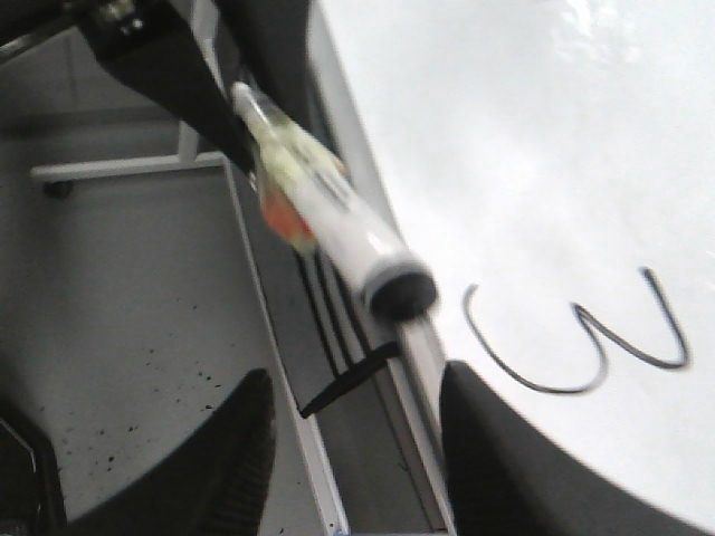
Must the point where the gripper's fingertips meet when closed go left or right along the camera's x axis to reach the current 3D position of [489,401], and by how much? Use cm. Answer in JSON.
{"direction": "right", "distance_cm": 2.1}

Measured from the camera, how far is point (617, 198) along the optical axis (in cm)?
26.2

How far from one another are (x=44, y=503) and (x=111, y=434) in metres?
0.181

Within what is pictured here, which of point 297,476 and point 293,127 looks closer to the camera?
point 293,127

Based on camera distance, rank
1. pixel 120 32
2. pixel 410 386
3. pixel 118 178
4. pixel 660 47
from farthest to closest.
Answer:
pixel 118 178 > pixel 410 386 > pixel 660 47 > pixel 120 32

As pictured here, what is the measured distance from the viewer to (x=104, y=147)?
1.222 meters

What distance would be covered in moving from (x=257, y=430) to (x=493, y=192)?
235mm

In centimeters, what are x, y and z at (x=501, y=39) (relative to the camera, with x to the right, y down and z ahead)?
(7.6, -11.9, 30.2)

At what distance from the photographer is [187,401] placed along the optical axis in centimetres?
107.5

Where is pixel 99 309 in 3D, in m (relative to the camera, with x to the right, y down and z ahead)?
(-0.523, 0.107, 1.100)

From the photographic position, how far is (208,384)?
1102 millimetres

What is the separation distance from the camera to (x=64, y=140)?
1200mm

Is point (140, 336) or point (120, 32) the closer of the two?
point (120, 32)

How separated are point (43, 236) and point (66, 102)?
27.6 cm

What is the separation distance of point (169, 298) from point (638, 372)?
104.5 centimetres

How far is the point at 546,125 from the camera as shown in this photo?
0.284 metres

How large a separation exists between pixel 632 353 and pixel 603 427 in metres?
0.037

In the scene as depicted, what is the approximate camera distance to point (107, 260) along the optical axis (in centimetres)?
114.5

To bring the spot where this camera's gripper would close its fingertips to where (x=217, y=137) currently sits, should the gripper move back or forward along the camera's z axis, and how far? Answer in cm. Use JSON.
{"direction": "forward", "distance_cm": 5.4}

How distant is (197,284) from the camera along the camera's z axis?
46.48 inches

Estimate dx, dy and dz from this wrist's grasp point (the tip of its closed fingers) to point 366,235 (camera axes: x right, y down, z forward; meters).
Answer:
(0.001, -0.037, 0.021)

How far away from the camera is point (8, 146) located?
45.73 inches

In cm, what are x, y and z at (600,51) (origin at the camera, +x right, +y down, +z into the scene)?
(11.7, -10.0, 27.1)

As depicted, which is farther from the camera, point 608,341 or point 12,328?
point 12,328

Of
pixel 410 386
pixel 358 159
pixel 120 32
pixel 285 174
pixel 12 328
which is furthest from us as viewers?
pixel 12 328

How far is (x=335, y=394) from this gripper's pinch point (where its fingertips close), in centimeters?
43.5

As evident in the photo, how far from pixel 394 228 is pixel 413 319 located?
20.3 cm
